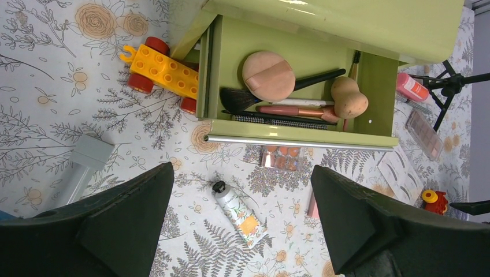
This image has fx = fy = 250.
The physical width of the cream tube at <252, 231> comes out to 3 cm.
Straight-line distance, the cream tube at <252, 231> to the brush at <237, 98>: 20 cm.
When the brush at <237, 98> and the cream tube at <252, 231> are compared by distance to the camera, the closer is the brush.
